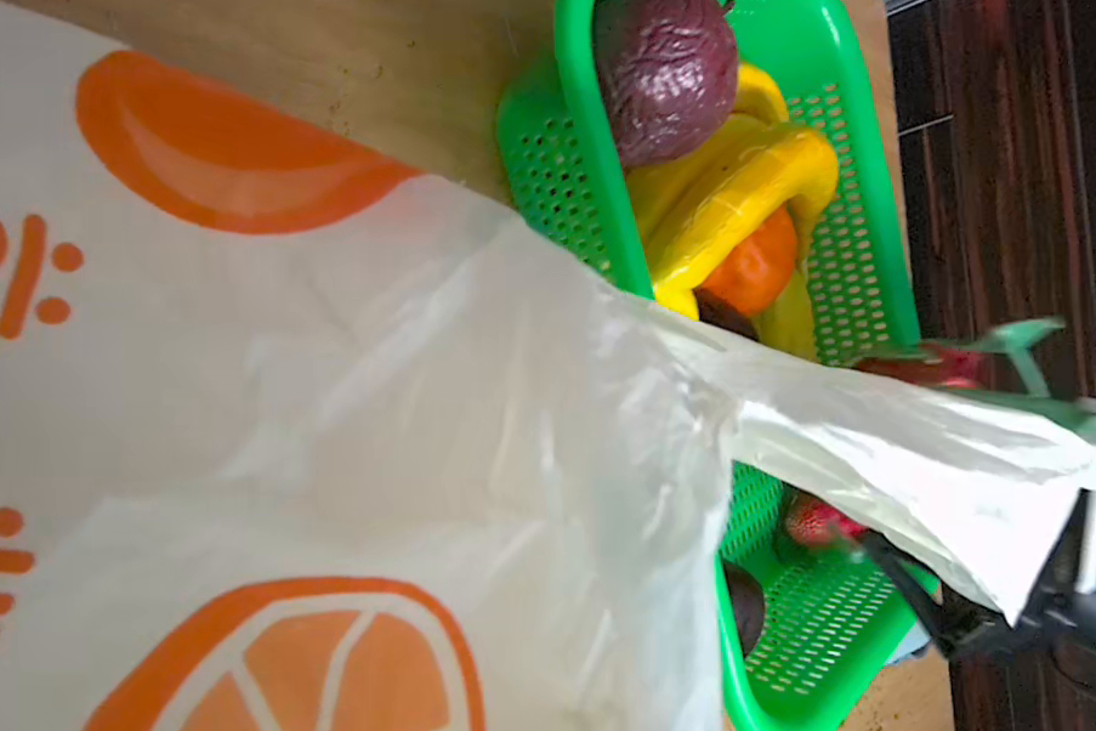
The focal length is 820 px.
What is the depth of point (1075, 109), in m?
0.715
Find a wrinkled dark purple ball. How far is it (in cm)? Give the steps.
Location: (663, 33)
Endpoints: (598, 80), (737, 45)
Apparent size = √((737 - 598)² + (80 - 45)²) = 143 px
Actual size ≈ 6.0 cm
Distance = focal length · actual size / apparent size = 820 · 6.0 / 143 = 34.4 cm
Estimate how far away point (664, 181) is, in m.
0.386
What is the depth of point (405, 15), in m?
0.373
